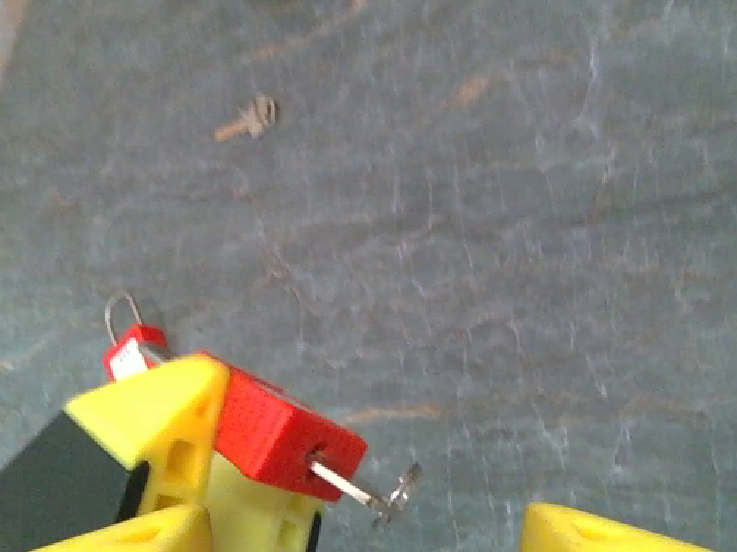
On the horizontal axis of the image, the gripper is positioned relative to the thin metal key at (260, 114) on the right.
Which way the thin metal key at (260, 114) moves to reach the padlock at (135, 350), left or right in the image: left.
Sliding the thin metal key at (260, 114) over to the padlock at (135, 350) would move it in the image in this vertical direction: down.
